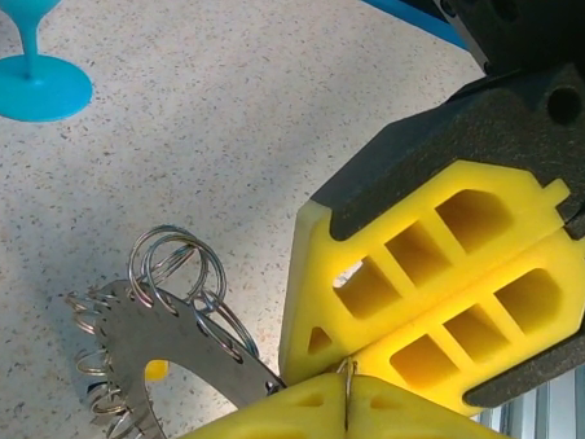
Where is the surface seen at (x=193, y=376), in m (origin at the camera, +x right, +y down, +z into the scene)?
(-0.053, 0.085, 0.279)

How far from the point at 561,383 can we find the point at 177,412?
0.252 m

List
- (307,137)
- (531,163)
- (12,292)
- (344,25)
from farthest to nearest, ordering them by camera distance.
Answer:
1. (344,25)
2. (307,137)
3. (12,292)
4. (531,163)

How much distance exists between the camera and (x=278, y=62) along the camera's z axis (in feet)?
1.581

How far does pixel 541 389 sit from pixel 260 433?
1.035 ft

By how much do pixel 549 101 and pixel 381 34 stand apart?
1.735 ft

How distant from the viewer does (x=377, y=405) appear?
78 mm

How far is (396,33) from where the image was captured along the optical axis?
578mm

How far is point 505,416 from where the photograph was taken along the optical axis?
12.13 inches

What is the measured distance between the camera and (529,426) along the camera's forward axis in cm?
30.4

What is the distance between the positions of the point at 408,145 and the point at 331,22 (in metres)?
0.515

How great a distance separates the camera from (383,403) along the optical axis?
7.9 centimetres

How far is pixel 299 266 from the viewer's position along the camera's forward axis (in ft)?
0.307

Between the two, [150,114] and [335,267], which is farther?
[150,114]

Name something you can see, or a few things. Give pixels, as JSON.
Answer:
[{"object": "keyring", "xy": [185, 348]}]

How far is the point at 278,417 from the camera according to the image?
7.5cm

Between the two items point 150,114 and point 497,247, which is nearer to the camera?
point 497,247

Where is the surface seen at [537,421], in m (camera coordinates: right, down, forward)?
(0.158, 0.130, 0.308)
